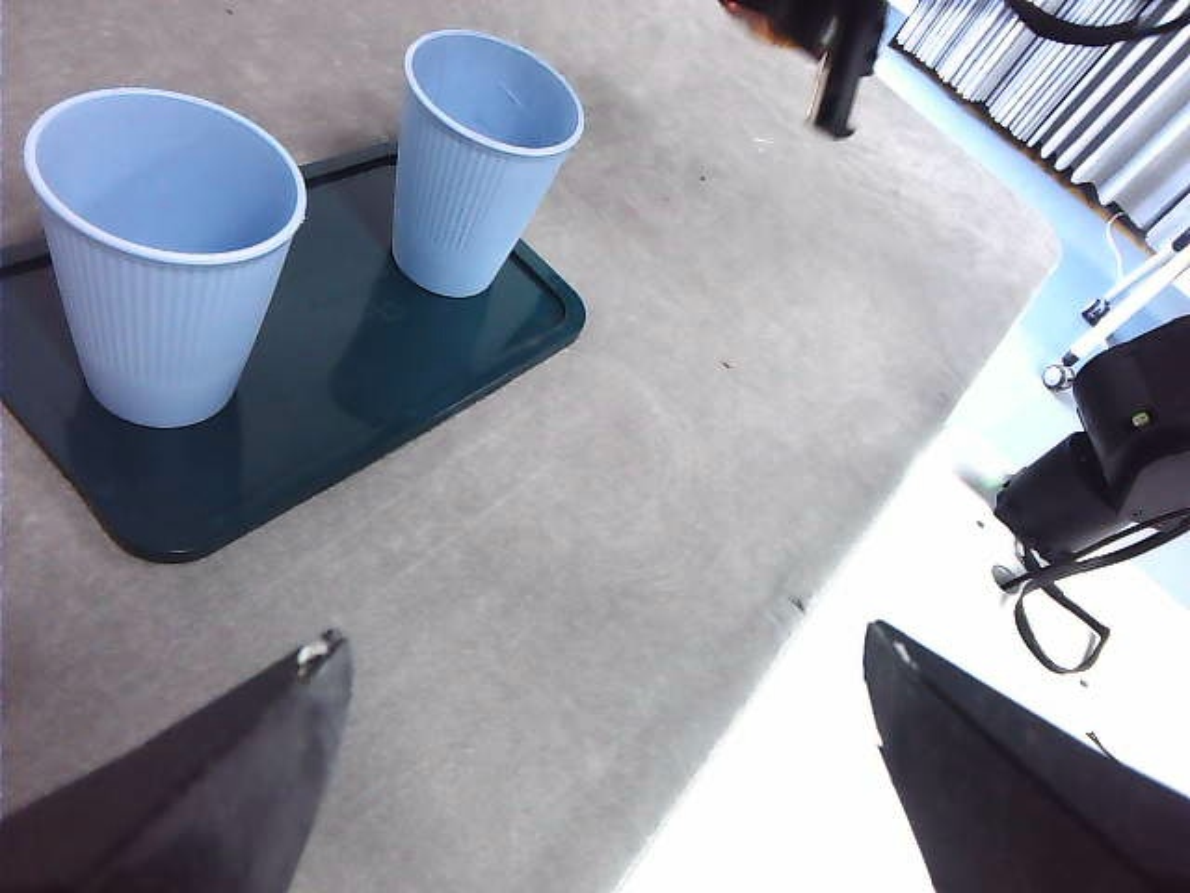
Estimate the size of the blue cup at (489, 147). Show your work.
Real size ≈ 12.2 cm
Edge pixels: (478, 291), (498, 39)
Size in the image = √((498 - 478)² + (291 - 39)²) = 253 px
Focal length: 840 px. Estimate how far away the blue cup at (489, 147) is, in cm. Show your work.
Distance = focal length · real size / size in the image = 840 · 12.2 / 253 = 40.5 cm
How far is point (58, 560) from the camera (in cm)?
30.0
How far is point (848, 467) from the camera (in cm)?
51.0
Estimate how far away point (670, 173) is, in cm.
61.5
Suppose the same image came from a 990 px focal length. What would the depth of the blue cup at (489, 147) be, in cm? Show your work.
Distance = focal length · real size / size in the image = 990 · 12.2 / 253 = 47.7 cm
